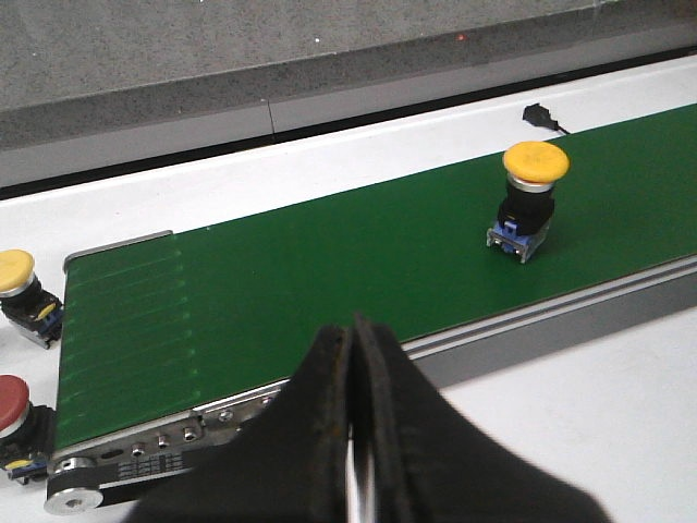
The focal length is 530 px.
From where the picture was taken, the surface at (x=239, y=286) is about 36.5 centimeters away.
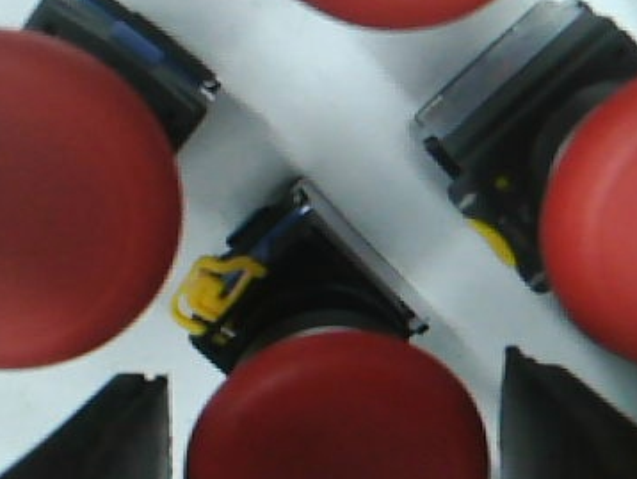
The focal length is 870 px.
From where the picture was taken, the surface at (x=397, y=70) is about 16.7 centimeters away.
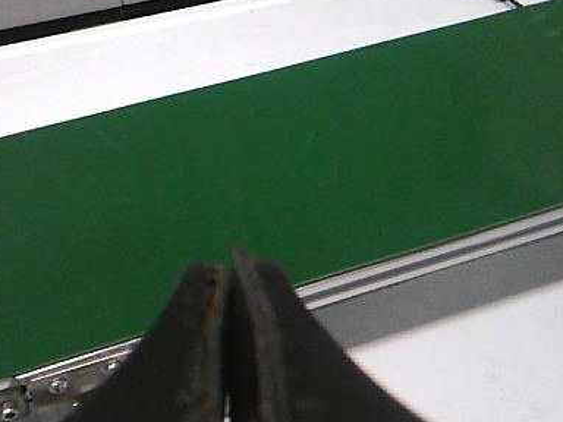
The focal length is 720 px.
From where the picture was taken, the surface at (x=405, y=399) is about 37.2 centimeters away.
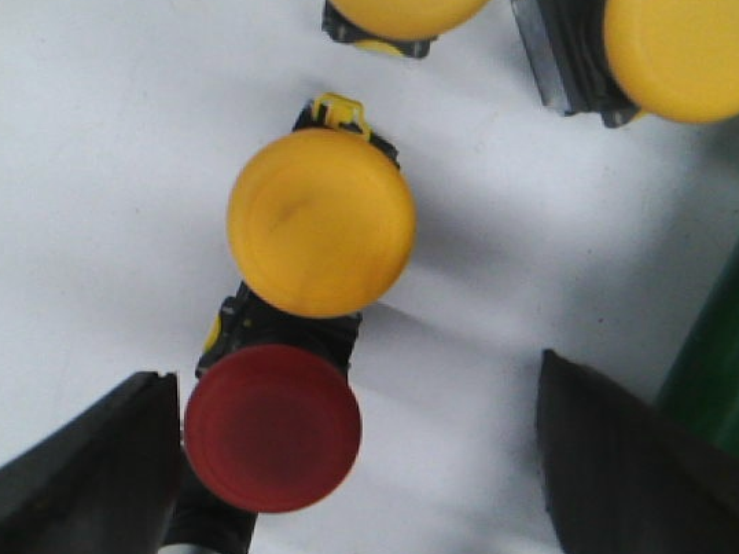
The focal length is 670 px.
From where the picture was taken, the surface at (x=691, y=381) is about 15.9 centimeters away.
